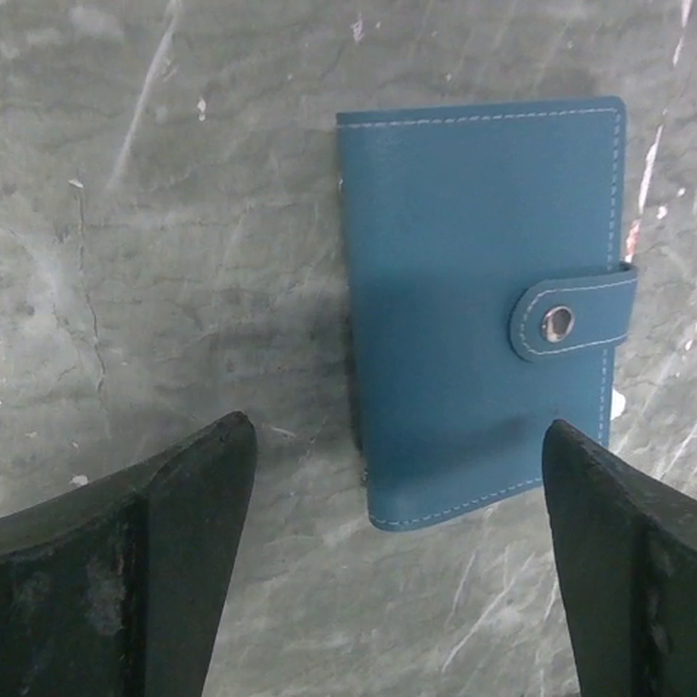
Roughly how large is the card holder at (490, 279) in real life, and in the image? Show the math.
Physical size: about 10.2 cm
Opposite edges: (479, 104), (507, 497)
Apparent size = sqrt((507 - 479)^2 + (497 - 104)^2) = 394 px
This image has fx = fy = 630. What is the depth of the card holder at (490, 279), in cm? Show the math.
Depth = focal length * physical size / apparent size = 630 * 10.2 / 394 = 16.3 cm
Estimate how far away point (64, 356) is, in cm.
13.6
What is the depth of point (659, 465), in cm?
23.0
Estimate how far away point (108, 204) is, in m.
0.130
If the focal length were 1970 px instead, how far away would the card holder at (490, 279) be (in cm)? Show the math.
Depth = focal length * physical size / apparent size = 1970 * 10.2 / 394 = 51.0 cm
